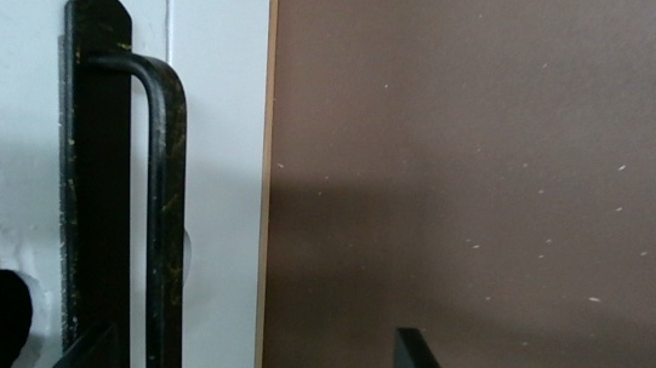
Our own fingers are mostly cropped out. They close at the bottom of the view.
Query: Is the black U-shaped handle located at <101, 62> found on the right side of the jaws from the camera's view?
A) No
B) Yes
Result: A
